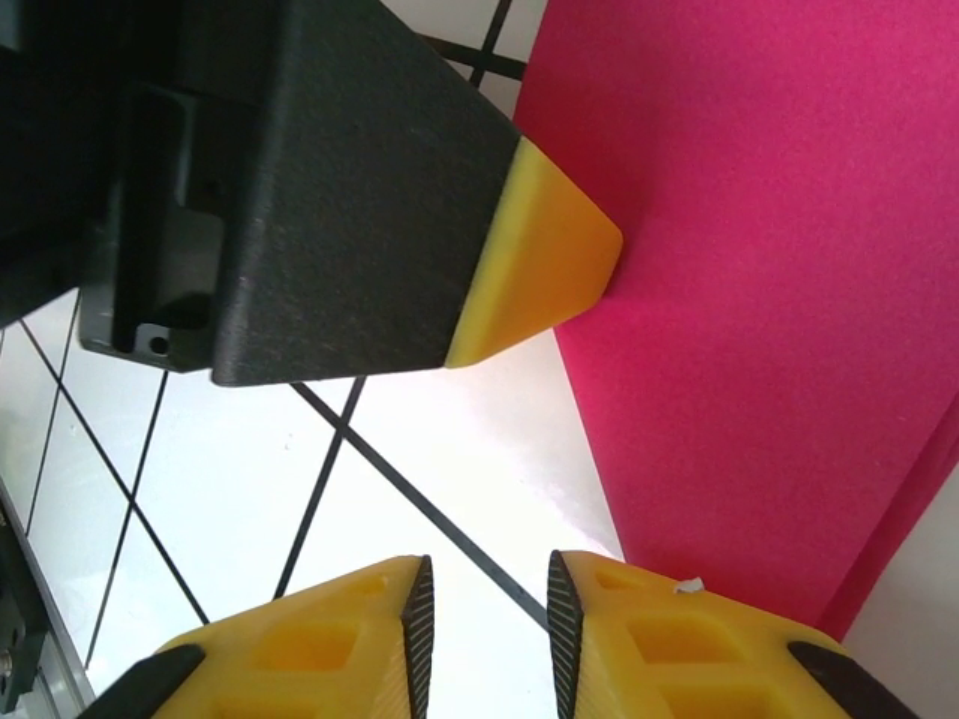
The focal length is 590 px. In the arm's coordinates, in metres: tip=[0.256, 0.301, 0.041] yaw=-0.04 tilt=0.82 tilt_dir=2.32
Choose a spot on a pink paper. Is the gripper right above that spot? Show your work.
Pink paper: pixel (764, 363)
Where the gripper would land: (588, 546)
Gap right in the image ≈ 0.036 m
Gap up in the image ≈ 0.034 m
Image right, in the arm's axes = (cos(yaw), sin(yaw)) = (cos(-0.04), sin(-0.04)) = (0.999, -0.040)
Image up, in the arm's axes = (-sin(yaw), cos(yaw)) = (0.040, 0.999)
Move = gap right · image right + gap up · image up = 0.036 · (0.999, -0.040) + 0.034 · (0.040, 0.999) = (0.037, 0.033) m
Target = tip + move = (0.256, 0.301) + (0.037, 0.033) = (0.293, 0.334) m
Length of the move = √(0.037² + 0.033²) = 0.050 m
Lined up (within 0.02 m)? 0.050 ≥ 0.02, so no
